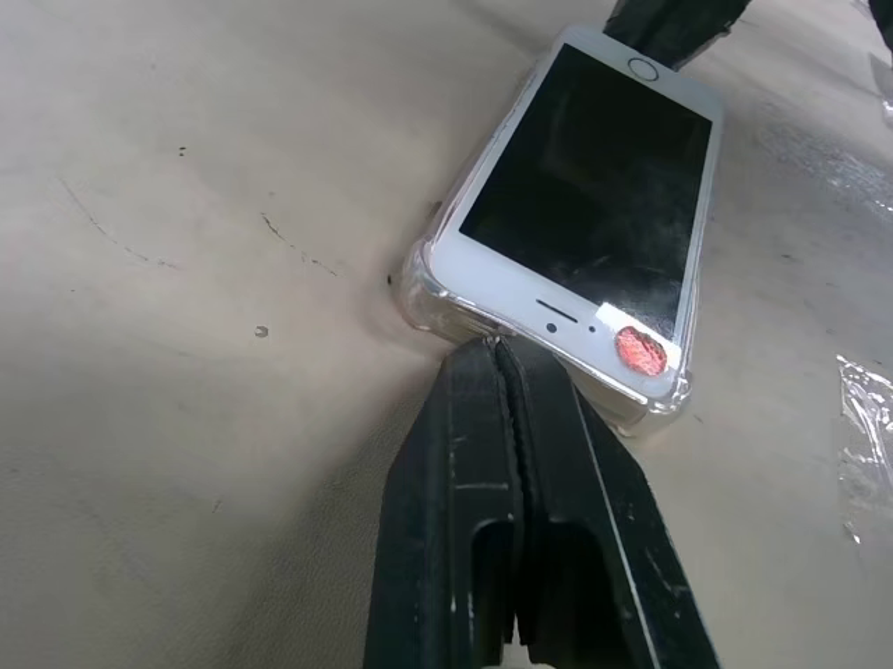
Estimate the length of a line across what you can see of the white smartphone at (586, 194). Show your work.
Actual span ≈ 5.6 cm
Endpoints: (491, 139), (698, 259)
Apparent span = sqrt((698 - 491)^2 + (259 - 139)^2) = 239 px
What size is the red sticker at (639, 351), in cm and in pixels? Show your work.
Actual span ≈ 1.1 cm
Endpoints: (616, 339), (665, 365)
Apparent span = sqrt((665 - 616)^2 + (365 - 339)^2) = 55 px
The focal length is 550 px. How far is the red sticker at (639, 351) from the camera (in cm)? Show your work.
Distance from the camera = focal length * actual span / apparent span = 550 * 1.1 / 55 = 11.0 cm
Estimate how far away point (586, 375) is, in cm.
10.3
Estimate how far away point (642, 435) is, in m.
0.11
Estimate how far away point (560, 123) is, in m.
0.13
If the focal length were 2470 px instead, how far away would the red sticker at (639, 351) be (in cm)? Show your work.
Distance from the camera = focal length * actual span / apparent span = 2470 * 1.1 / 55 = 49.4 cm
